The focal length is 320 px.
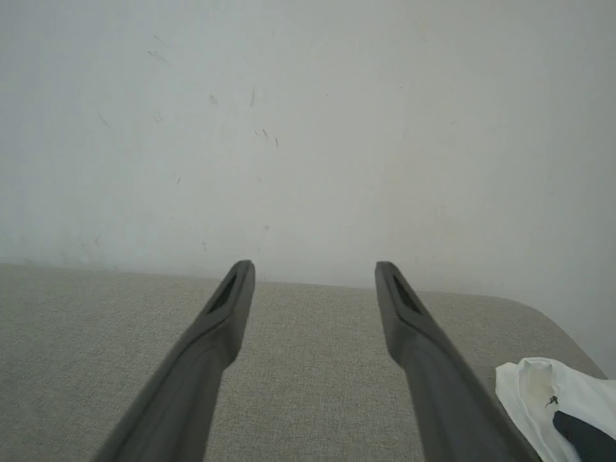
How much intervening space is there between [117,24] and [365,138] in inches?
16.36

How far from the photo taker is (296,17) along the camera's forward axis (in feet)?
1.45

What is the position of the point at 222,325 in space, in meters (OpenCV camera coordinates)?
(-0.022, 0.024, 0.083)

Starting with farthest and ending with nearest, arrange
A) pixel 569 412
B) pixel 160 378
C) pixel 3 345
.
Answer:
pixel 3 345
pixel 569 412
pixel 160 378

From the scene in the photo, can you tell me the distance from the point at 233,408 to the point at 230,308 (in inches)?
9.04

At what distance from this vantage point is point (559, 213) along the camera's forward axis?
19.90 inches

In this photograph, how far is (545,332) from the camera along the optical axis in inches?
15.75

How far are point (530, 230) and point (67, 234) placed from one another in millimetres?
884

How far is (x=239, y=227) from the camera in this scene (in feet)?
1.96

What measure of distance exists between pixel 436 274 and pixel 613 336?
0.38 metres

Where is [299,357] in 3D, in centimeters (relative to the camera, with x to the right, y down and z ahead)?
(-0.9, 13.2, 33.2)

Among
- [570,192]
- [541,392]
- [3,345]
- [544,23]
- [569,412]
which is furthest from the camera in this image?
[570,192]

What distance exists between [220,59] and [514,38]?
41.7 centimetres

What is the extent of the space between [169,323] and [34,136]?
477 mm

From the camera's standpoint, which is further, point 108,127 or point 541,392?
point 108,127

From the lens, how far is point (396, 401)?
28.5 cm

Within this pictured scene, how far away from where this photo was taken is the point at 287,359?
330 millimetres

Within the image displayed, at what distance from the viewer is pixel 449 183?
0.51 m

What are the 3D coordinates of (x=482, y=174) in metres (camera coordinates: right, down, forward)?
(0.277, -0.089, 0.497)

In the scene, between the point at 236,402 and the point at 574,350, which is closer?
the point at 236,402

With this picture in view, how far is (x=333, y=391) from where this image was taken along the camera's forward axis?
11.58 inches

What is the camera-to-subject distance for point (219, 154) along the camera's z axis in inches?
21.34
